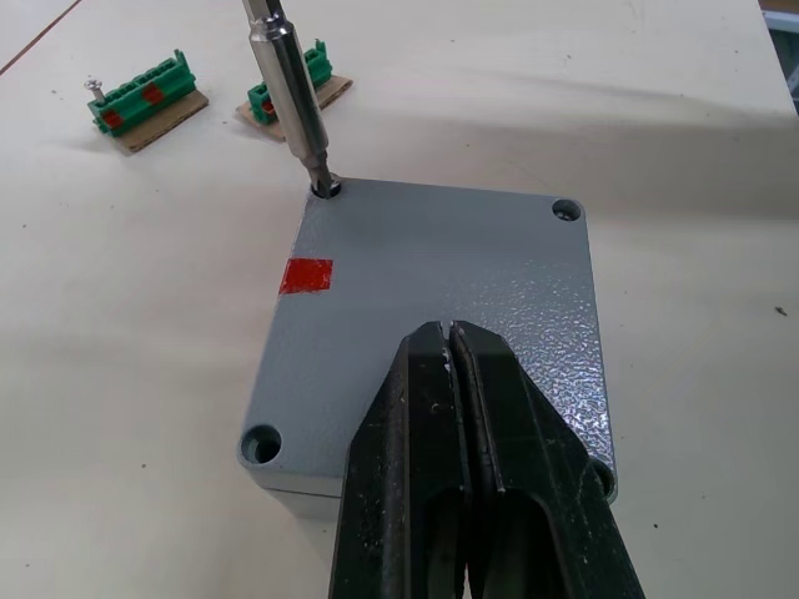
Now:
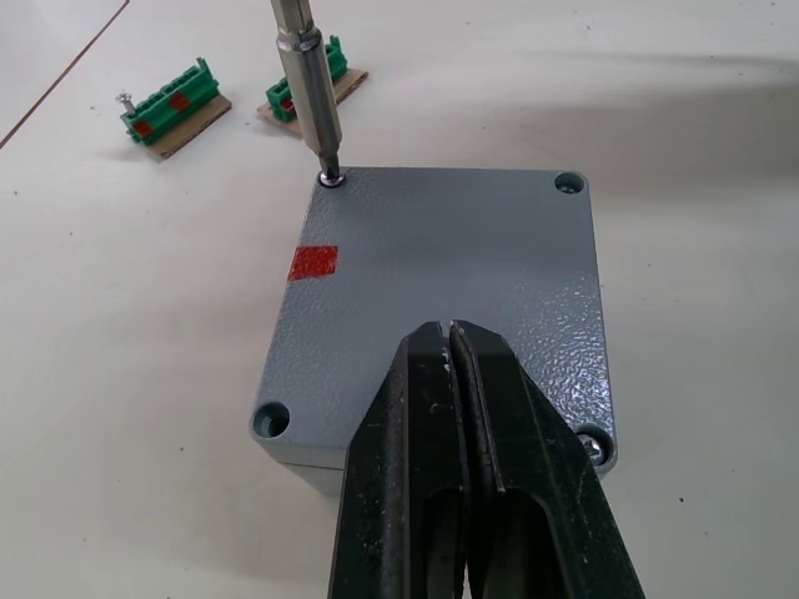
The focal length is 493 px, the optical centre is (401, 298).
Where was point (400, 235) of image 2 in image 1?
[402, 251]
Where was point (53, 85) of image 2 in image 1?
[8, 63]
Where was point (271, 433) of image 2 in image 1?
[259, 459]
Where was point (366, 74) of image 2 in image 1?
[350, 82]
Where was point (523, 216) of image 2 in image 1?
[526, 239]
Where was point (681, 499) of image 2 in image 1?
[659, 525]
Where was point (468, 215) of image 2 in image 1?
[471, 234]
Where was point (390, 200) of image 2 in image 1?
[391, 214]
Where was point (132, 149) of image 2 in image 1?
[98, 139]
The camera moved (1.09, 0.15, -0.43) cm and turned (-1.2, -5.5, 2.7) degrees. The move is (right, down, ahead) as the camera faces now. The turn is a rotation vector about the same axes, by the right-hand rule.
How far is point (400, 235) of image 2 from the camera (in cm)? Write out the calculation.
Same point in image 1: (402, 251)
Lens distortion: small
With the camera's turn undone = (402, 251) rotated by (1.2, 5.5, -2.7) degrees = (447, 239)
Disparity in x = 447 - 400 = 47 px
Pixels from centre = 447 - 401 = 46 px
Depth = (focal length * move right - pixels from centre * move ahead) / disparity = (493 * 1.09 - 46 * (-0.43)) / 47 = (537.37 - (-19.78)) / 47 = 557.15 / 47 = 11.9 cm
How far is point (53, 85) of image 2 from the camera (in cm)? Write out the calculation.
Same point in image 1: (8, 63)
Lens distortion: too large to triangulate
Depth ~ 26.2 cm
